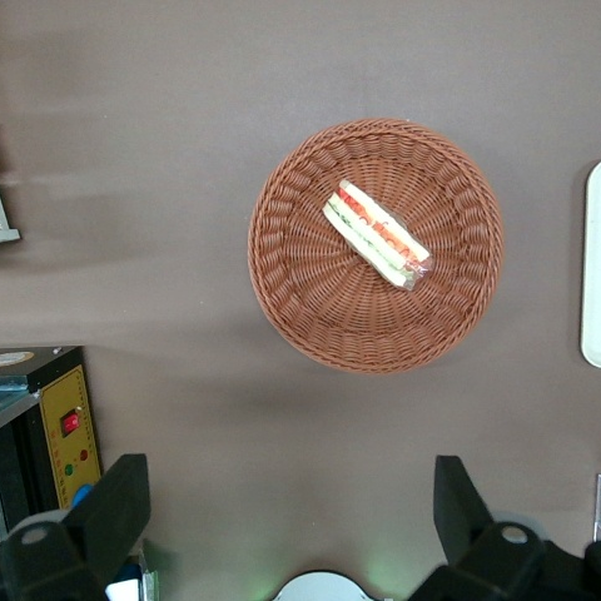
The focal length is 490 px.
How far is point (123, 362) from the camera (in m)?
0.658
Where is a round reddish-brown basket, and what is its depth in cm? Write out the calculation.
Position in the image: (292, 188)
Opposite edges: (248, 246), (502, 246)
Span in pixels = 502 - 248 = 254 px
True span ~ 29.1 cm
Depth = focal length * true span / span in pixels = 490 * 29.1 / 254 = 56.1 cm
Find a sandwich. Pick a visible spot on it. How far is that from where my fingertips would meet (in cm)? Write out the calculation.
Where the fingertips would meet: pixel (295, 462), depth ~ 16.3 cm
Sandwich: pixel (377, 233), depth ~ 51.2 cm
Ahead = object depth - fingertip depth = 51.2 - 16.3 = 34.9 cm
Right of the fingertips ~ 6.1 cm
Down from the fingertips ~ -13.0 cm
Distance = sqrt(ahead**2 + right**2 + down**2) = sqrt(34.9**2 + 6.1**2 + (-13.0)**2) = 37.7 cm
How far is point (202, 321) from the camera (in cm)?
64.1
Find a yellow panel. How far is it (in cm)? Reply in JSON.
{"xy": [64, 431], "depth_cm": 59.3}
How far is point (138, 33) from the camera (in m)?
0.569
